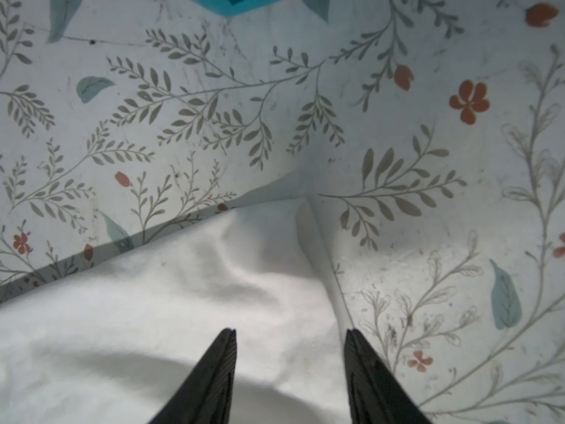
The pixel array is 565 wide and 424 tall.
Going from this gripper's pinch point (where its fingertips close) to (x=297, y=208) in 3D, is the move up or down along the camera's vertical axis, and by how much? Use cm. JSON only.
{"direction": "up", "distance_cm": 5.0}

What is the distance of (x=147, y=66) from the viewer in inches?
4.92

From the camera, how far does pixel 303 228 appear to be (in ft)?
0.412

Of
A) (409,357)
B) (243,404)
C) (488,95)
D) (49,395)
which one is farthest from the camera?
(49,395)

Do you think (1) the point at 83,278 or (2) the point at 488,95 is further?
(1) the point at 83,278

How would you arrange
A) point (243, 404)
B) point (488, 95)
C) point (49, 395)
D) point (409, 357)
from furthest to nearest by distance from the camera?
point (49, 395), point (243, 404), point (409, 357), point (488, 95)

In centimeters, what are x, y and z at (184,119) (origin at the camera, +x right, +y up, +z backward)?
(-5.1, 4.6, -12.6)

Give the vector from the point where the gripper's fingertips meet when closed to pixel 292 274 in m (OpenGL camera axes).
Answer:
(0.003, 0.016, -0.035)

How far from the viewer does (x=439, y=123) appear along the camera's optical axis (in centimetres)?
10.6

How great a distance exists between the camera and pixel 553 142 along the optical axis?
0.100 metres

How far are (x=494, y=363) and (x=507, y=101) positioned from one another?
0.399 ft

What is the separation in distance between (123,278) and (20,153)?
0.093 meters

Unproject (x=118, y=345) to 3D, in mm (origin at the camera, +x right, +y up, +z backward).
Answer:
(-104, -80, -158)

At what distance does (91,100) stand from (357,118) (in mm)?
144

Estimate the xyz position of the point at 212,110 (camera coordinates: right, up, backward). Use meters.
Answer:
(-0.036, 0.049, -0.123)

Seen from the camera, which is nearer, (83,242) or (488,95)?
(488,95)

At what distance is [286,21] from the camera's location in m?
0.110

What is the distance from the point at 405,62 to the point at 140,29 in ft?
0.433

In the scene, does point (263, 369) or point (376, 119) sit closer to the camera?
point (376, 119)

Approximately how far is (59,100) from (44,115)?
0.044 feet

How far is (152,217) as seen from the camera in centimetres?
13.9

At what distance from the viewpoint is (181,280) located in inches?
5.60

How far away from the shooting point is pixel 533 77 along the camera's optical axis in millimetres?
97

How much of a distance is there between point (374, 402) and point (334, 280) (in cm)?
6.4

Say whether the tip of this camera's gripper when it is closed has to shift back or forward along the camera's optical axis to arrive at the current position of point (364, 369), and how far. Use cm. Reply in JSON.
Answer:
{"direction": "back", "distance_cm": 2.4}

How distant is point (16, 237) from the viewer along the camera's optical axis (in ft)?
0.517

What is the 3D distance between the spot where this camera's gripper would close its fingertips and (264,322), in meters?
0.046
